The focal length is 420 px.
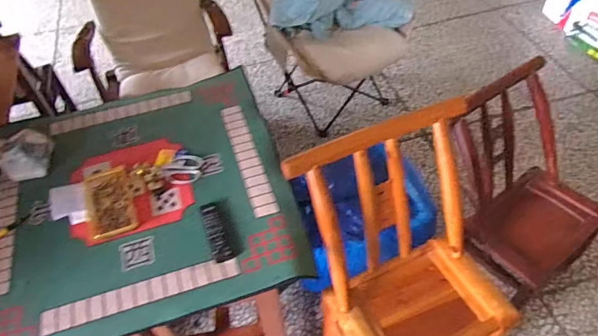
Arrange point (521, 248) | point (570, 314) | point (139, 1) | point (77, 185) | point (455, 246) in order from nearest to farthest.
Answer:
point (77, 185) < point (455, 246) < point (521, 248) < point (570, 314) < point (139, 1)

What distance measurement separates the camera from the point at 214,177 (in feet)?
3.605

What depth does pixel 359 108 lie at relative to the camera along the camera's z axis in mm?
2162

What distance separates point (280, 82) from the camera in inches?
90.84

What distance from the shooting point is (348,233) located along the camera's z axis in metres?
1.372

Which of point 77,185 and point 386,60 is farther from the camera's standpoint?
point 386,60

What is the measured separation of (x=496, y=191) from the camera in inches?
53.89

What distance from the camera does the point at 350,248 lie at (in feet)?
4.524

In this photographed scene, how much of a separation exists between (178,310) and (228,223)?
0.225m

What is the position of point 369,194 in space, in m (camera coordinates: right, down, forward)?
(0.175, 0.070, 1.058)

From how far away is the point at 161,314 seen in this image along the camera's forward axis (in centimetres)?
85.2

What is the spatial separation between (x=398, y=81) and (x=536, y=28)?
916 mm

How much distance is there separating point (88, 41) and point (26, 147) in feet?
2.281

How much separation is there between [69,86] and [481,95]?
1993mm

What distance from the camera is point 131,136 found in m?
1.196

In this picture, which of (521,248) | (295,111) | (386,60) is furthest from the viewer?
(295,111)

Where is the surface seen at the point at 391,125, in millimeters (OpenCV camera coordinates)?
(215, -96, 998)

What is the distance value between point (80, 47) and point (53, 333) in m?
1.168

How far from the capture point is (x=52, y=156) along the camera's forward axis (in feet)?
3.636

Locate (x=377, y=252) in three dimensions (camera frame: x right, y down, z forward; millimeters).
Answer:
(217, 236, 1157)

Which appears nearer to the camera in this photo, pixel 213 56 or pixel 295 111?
pixel 213 56

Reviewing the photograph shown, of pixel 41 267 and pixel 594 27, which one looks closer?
pixel 41 267

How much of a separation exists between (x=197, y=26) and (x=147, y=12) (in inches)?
7.81
